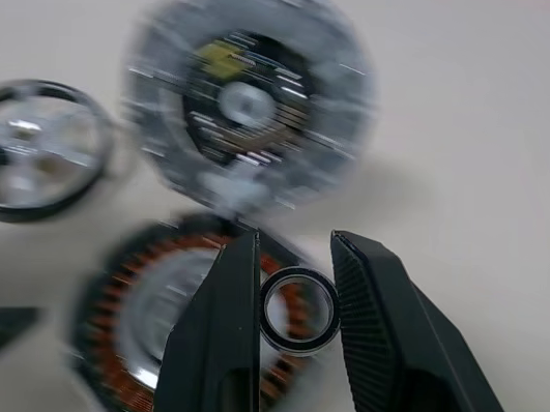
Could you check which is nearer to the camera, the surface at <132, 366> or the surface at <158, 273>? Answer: the surface at <132, 366>
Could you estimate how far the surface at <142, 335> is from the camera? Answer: 143 mm
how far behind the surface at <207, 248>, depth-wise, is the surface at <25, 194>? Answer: 26 mm
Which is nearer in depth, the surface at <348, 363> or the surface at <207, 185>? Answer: the surface at <348, 363>
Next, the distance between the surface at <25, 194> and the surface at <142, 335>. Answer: 105 mm
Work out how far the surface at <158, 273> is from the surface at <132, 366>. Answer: 36 mm
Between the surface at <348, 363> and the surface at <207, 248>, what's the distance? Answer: 93 mm
